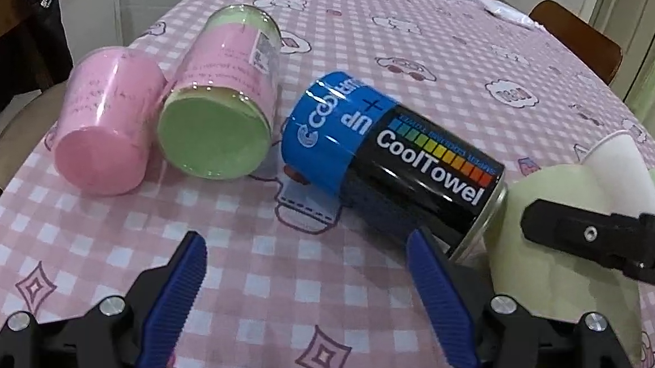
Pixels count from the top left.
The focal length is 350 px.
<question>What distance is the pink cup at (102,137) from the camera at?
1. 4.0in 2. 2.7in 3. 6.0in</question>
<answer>3</answer>
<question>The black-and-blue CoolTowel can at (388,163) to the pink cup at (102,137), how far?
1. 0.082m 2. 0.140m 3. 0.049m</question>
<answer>2</answer>
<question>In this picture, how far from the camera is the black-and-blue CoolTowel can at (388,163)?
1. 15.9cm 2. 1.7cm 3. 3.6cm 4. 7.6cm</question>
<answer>1</answer>
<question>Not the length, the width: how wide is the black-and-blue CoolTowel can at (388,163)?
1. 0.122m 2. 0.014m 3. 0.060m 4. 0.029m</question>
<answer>3</answer>
